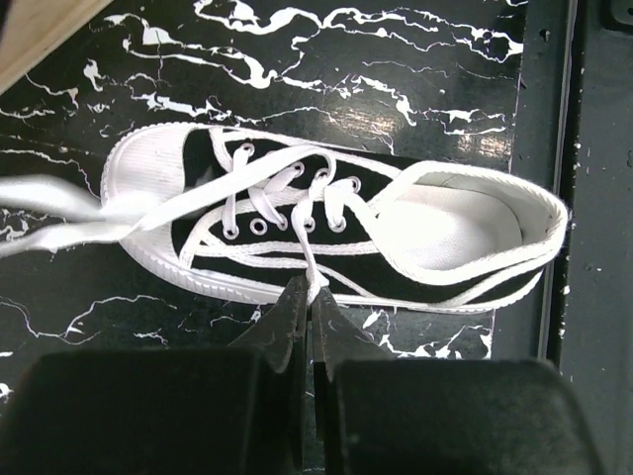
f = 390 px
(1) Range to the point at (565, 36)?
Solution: around 29.4 cm
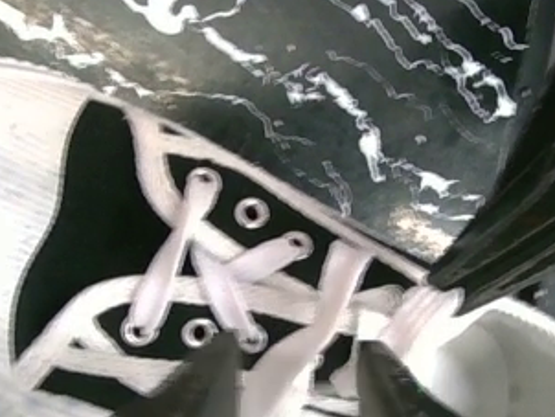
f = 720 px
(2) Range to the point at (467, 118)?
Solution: around 33.9 cm
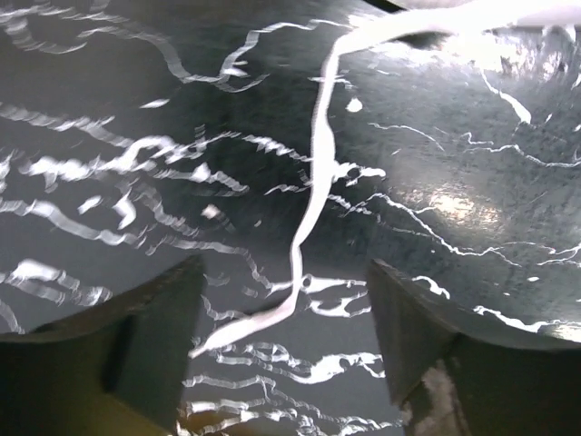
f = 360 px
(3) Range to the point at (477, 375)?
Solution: around 6.3 cm
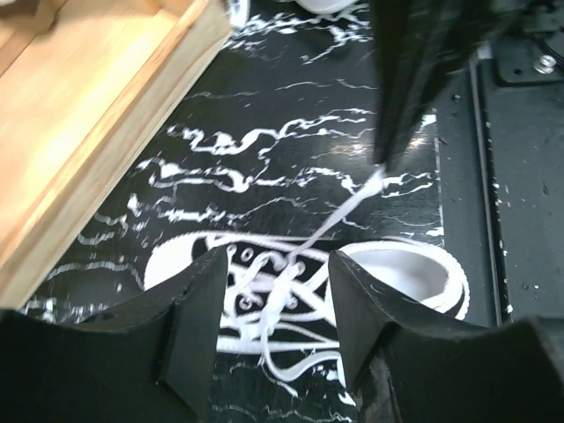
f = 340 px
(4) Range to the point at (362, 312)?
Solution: around 8.9 cm
